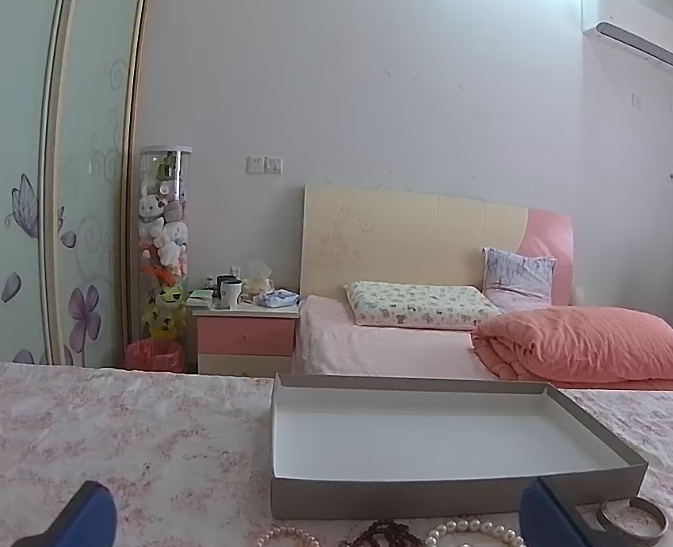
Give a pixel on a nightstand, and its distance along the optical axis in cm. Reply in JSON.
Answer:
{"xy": [243, 337], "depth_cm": 209.4}

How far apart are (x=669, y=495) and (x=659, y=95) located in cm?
319.9

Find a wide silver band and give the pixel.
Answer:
[632, 520]

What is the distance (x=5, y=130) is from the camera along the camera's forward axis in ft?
3.737

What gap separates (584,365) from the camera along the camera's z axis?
126.4cm

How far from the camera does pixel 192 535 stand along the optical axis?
0.278 m

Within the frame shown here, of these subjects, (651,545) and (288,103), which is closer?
(651,545)

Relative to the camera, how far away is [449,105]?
242.4 cm

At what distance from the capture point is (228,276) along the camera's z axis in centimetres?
231.6

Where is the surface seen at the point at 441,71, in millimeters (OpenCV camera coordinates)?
(554, -1083, 2394)

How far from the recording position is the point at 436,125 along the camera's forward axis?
243.2cm

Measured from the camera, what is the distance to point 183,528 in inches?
11.21

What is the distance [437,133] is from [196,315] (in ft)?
4.923

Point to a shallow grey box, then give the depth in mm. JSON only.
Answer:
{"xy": [449, 504], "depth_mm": 318}

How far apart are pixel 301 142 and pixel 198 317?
992 mm

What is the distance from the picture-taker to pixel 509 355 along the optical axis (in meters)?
1.541

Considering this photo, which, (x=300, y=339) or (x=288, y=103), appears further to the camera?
(x=288, y=103)

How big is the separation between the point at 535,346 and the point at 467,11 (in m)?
1.986

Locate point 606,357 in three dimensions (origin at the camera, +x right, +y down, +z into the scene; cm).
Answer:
(80.2, 22.0, 127.3)

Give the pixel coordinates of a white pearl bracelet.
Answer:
(473, 544)

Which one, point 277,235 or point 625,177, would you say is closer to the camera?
point 277,235

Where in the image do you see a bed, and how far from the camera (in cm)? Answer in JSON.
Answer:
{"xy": [401, 350], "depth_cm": 170.7}
